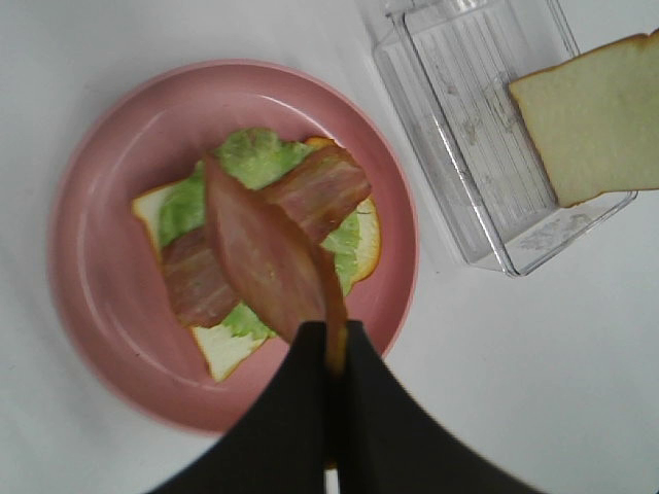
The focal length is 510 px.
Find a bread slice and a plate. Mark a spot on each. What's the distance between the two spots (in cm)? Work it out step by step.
Bread slice: at (589, 108), depth: about 35.3 cm
Plate: at (108, 290), depth: about 27.5 cm
Offset in the image plane: about 32.0 cm
Depth offset = 35.3 - 27.5 = 7.8 cm
Total distance = sqrt(offset in the image plane^2 + depth offset^2) = sqrt(32.0^2 + 7.8^2) = 32.9 cm
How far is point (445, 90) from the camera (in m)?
0.376
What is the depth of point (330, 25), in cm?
34.7
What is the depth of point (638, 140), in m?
0.335
